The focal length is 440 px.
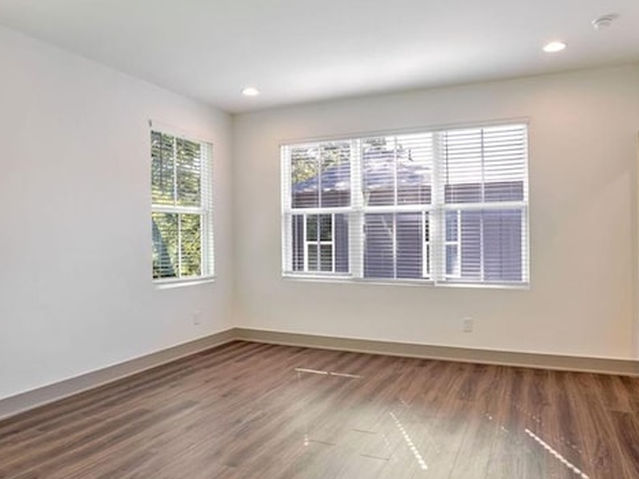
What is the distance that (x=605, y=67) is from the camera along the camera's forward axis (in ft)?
12.2

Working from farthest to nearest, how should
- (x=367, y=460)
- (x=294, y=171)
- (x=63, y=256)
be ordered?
(x=294, y=171), (x=63, y=256), (x=367, y=460)

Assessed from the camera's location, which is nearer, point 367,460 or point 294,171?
point 367,460

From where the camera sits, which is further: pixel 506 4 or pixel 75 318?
pixel 75 318

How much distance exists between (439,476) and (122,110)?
154 inches

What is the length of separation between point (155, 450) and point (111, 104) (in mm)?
2942

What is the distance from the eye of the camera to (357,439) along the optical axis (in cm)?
269

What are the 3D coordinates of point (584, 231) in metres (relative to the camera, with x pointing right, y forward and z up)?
(2.41, 3.81, 0.07)

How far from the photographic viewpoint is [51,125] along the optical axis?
363 centimetres

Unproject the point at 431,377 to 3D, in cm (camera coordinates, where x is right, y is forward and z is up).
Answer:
(101, 386, -123)

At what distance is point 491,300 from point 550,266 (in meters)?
0.63

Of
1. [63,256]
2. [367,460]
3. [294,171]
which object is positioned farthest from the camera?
[294,171]

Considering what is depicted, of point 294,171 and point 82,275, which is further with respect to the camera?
point 294,171

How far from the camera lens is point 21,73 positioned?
3.44 meters

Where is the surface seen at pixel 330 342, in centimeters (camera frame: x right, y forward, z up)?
(14, 498, -117)

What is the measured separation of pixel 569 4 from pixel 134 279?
4122mm

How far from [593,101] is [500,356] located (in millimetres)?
2502

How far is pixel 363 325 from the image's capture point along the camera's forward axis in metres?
4.81

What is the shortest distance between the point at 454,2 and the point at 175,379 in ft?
12.1

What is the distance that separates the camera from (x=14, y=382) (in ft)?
11.0

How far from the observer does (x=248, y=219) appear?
547 cm

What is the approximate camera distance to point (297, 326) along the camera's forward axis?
518cm

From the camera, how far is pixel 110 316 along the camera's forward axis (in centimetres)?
406
